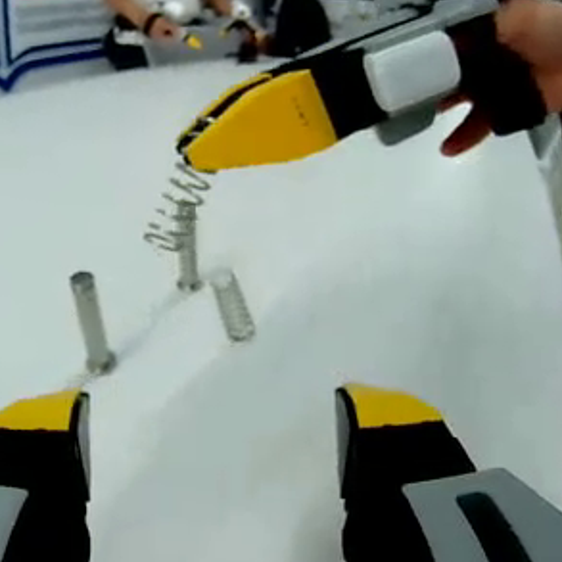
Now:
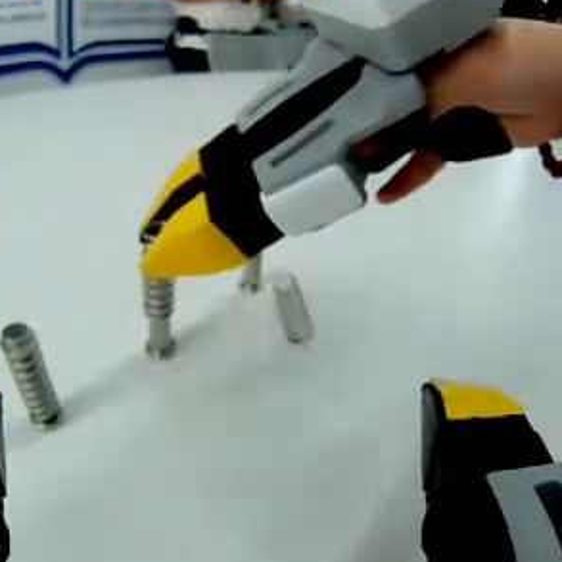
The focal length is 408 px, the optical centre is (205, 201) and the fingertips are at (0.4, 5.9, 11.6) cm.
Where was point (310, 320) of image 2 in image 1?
[251, 316]
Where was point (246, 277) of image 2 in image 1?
[183, 275]
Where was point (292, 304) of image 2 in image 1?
[231, 301]
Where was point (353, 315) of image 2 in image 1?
[298, 304]
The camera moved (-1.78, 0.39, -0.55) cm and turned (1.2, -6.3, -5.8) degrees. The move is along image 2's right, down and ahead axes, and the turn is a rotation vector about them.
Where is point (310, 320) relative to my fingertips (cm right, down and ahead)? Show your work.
In image 1: (251, 316)
Lens distortion: too large to triangulate
Estimated depth ≈ 23.6 cm
Right of the camera ≈ 6.5 cm
Down from the camera ≈ 7.3 cm
From the fingertips = (right, down, depth) - fingertips = (6.5, 7.3, 23.6) - (0.4, 5.9, 11.6) = (6.1, 1.4, 12.0) cm
Is that point where the fingertips would close? no
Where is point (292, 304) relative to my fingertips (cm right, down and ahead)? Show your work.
In image 1: (231, 301)
Lens distortion: too large to triangulate
Estimated depth ≈ 24.0 cm
Right of the camera ≈ 5.3 cm
Down from the camera ≈ 6.3 cm
From the fingertips = (right, down, depth) - fingertips = (5.3, 6.3, 24.0) - (0.4, 5.9, 11.6) = (4.9, 0.4, 12.4) cm
Is that point where the fingertips would close? no
